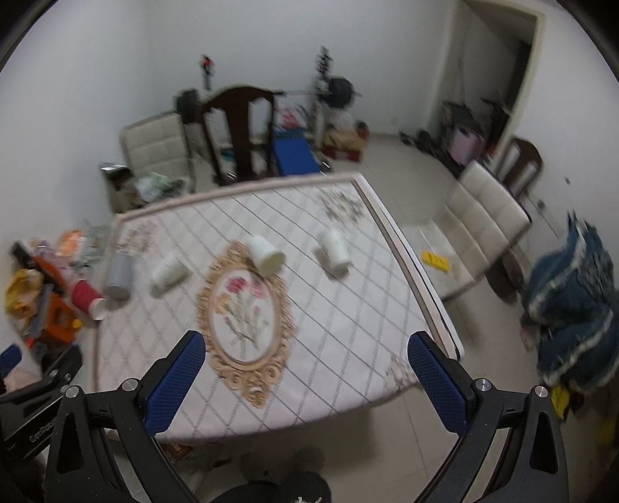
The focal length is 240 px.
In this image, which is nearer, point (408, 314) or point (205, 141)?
point (408, 314)

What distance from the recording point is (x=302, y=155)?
6.027ft

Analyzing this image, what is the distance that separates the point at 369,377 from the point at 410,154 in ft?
9.19

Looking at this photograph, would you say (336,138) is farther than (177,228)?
Yes

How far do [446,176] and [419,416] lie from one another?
245.1 centimetres

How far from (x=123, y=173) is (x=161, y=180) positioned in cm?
28.5

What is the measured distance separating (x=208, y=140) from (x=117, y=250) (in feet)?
2.64

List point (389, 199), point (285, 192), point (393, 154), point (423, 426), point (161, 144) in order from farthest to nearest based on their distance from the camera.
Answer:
point (393, 154), point (389, 199), point (161, 144), point (423, 426), point (285, 192)

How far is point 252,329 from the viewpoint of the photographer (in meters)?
0.48

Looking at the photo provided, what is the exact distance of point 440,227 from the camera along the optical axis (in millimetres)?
1120

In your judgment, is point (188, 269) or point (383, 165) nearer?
point (188, 269)

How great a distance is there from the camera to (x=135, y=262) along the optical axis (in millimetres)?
562

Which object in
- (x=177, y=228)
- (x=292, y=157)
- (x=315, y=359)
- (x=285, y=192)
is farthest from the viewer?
(x=292, y=157)

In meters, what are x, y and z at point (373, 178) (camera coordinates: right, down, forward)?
(0.602, -0.692, 2.141)

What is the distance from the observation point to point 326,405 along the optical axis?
395mm

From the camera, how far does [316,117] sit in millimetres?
2084

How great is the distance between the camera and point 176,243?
61.4 centimetres

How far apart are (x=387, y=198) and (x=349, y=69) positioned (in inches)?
56.18

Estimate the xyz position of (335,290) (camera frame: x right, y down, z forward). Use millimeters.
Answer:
(61, 91, 557)

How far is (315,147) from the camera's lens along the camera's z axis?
228.1cm

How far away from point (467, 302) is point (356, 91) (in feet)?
7.47

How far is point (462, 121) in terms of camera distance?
230.2cm

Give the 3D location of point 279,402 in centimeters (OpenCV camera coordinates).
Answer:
(-5.7, 28.6, 39.4)
